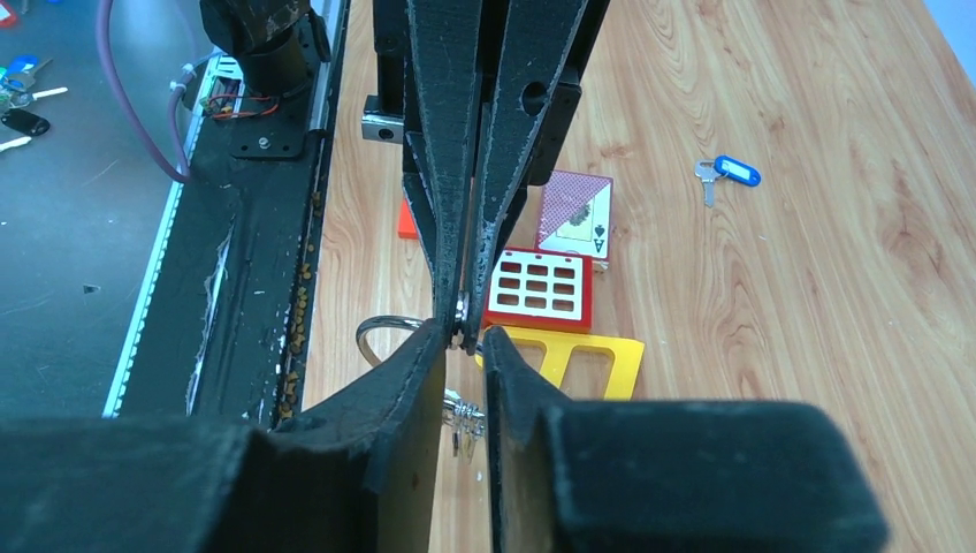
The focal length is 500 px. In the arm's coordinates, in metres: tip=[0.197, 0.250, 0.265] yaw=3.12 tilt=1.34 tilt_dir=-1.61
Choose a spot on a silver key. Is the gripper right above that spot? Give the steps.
Silver key: at (706, 173)
Where the gripper would land: (463, 336)
Offset right in the image: about 0.243 m
Offset up in the image: about 0.257 m
Image right, in the arm's axes = (cos(yaw), sin(yaw)) = (cos(3.12), sin(3.12)) = (-1.000, 0.022)
Image up, in the arm's axes = (-sin(yaw), cos(yaw)) = (-0.022, -1.000)
Move = offset right * image right + offset up * image up = 0.243 * (-1.000, 0.022) + 0.257 * (-0.022, -1.000) = (-0.249, -0.252) m
Goal = tip + move = (0.197, 0.250) + (-0.249, -0.252) = (-0.052, -0.002) m
Length of the move = sqrt((-0.249)^2 + (-0.252)^2) = 0.354 m
Lined up (within 0.02 m)? 0.354 >= 0.02, so no
